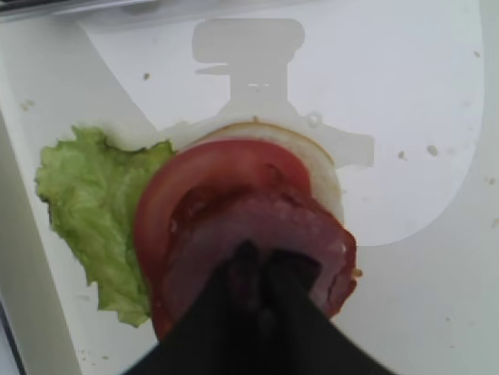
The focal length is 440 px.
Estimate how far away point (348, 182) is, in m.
0.174
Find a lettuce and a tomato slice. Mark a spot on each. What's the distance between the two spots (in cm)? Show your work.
Lettuce: pixel (92, 182), depth ~ 16.5 cm
Tomato slice: pixel (219, 168), depth ~ 14.0 cm
Difference in the image plane ~ 4.9 cm
Depth difference = 16.5 - 14.0 = 2.5 cm
Total distance = sqrt(difference in the image plane**2 + depth difference**2) = sqrt(4.9**2 + 2.5**2) = 5.5 cm
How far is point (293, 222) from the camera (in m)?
0.138
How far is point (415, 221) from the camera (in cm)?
17.8
